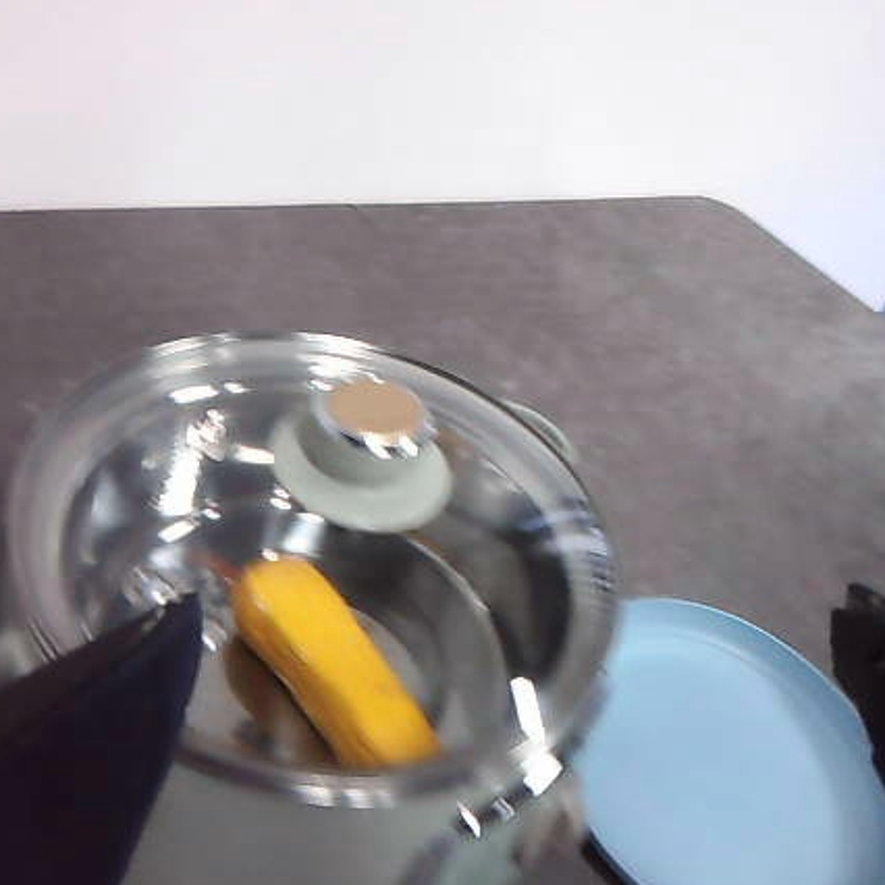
finger-to-knob @ (364,453) gap: 0.220 m
